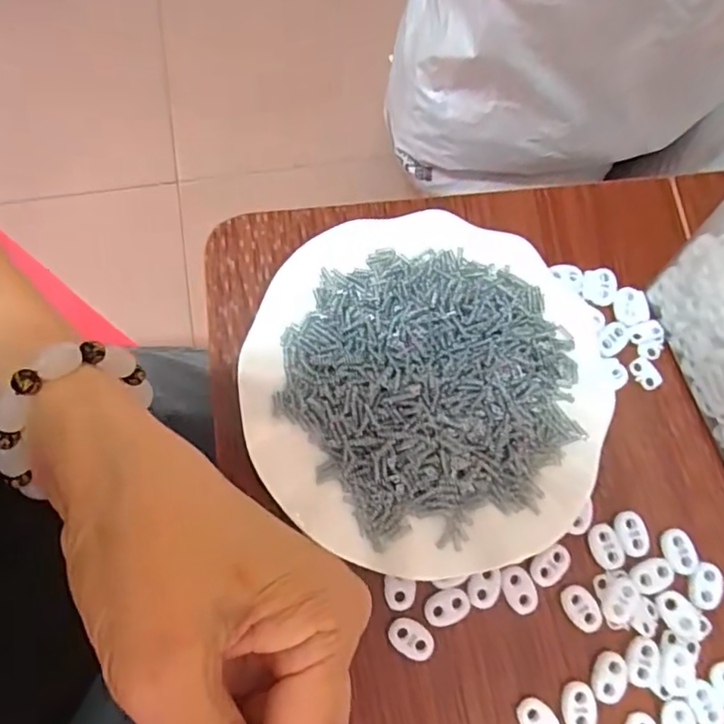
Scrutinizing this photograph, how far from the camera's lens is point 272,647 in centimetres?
15.7

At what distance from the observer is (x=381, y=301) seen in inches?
12.63

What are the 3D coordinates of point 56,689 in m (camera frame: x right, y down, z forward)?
(-0.184, 0.197, 0.358)

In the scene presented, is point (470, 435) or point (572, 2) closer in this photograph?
point (470, 435)

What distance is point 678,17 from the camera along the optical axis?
0.436 metres

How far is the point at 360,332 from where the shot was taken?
0.317m

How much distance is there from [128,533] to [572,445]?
228 millimetres

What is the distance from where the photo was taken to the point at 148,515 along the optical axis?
0.152m

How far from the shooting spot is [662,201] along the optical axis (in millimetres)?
374

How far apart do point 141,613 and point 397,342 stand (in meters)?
0.203

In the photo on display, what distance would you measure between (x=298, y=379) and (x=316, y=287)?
51 mm

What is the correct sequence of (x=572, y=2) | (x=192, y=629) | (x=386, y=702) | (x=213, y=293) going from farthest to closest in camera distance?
1. (x=572, y=2)
2. (x=213, y=293)
3. (x=386, y=702)
4. (x=192, y=629)

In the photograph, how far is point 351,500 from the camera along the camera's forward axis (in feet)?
0.964

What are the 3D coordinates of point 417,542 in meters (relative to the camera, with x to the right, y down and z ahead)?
(0.027, 0.088, 0.290)

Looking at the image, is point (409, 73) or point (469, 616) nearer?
point (469, 616)

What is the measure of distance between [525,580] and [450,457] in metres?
0.072

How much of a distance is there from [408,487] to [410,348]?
0.072m

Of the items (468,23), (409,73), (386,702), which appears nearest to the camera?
(386,702)

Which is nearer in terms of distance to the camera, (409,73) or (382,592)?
(382,592)

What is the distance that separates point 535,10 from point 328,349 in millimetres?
401

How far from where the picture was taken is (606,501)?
31.4 cm

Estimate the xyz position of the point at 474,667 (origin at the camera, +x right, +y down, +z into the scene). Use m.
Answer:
(0.055, 0.149, 0.291)

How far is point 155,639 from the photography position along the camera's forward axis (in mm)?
137
